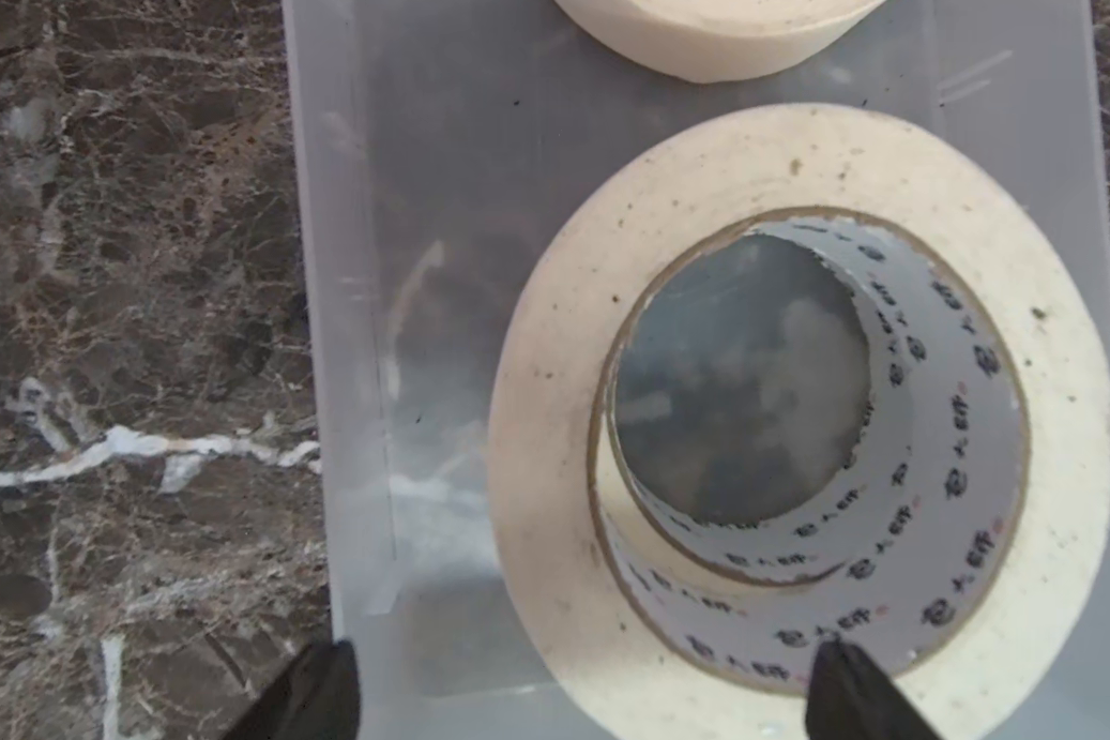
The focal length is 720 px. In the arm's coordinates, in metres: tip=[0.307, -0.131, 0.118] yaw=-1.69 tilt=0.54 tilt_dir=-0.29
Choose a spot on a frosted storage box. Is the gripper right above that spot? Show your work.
Frosted storage box: at (446, 134)
Spot straight below the gripper: (568, 598)
Offset right in the picture ~ -0.028 m
Offset up in the picture ~ 0.092 m
Picture right, in the arm's axes = (cos(yaw), sin(yaw)) = (cos(-1.69), sin(-1.69)) = (-0.119, -0.993)
Picture up, in the arm's axes = (-sin(yaw), cos(yaw)) = (0.993, -0.119)
Move = offset right * picture right + offset up * picture up = -0.028 * (-0.119, -0.993) + 0.092 * (0.993, -0.119) = (0.095, 0.017) m
New position = tip + move = (0.307, -0.131) + (0.095, 0.017) = (0.402, -0.114) m
Distance to move = sqrt(0.095**2 + 0.017**2) = 0.097 m
Lined up (within 0.02 m)? 0.097 >= 0.02, so no
